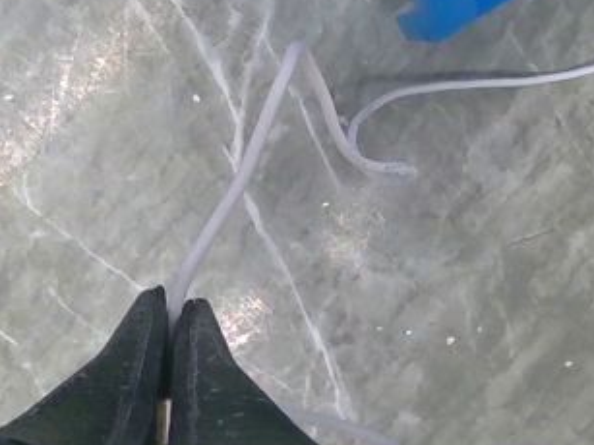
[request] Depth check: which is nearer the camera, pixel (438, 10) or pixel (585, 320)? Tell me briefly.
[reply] Pixel (438, 10).
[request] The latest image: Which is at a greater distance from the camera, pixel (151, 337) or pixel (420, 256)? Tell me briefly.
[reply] Farther: pixel (420, 256)
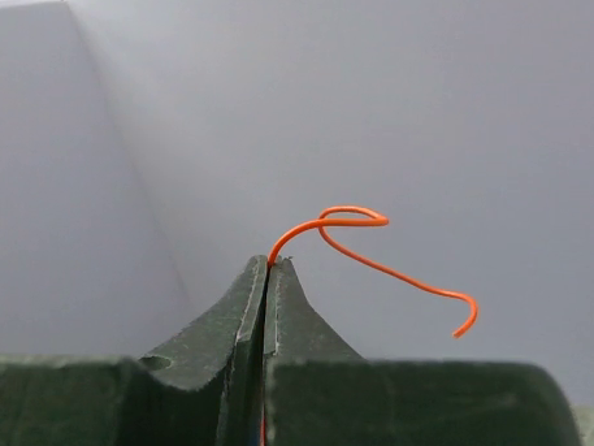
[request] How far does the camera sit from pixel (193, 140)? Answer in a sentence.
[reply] It's roughly 103.9cm from the lens.
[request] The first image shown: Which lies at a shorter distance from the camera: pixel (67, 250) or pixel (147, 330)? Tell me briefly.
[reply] pixel (147, 330)
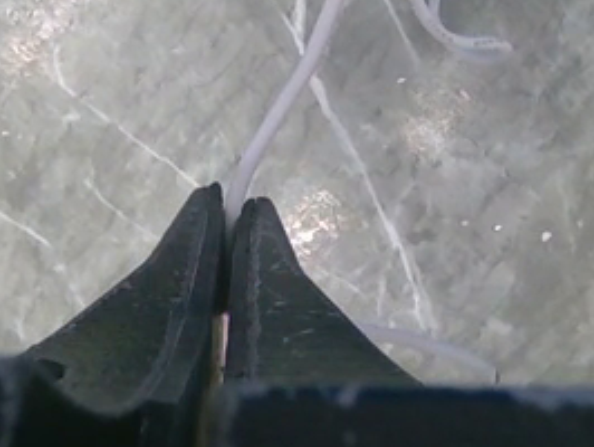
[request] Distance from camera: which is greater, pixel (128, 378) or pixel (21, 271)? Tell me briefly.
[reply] Pixel (21, 271), by depth.
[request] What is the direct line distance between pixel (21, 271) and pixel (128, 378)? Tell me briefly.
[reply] Looks like 22.7cm.
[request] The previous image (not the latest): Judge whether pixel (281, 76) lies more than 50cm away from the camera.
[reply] yep
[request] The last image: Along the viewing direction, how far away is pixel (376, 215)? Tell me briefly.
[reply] Roughly 28.0cm from the viewpoint.
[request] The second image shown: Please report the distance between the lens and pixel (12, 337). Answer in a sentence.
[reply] The depth is 92.0cm.
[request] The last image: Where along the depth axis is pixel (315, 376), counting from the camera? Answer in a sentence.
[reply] It's 7.9cm away.
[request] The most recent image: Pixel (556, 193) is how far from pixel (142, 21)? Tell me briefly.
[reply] approx 13.9cm
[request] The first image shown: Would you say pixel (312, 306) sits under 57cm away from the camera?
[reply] yep
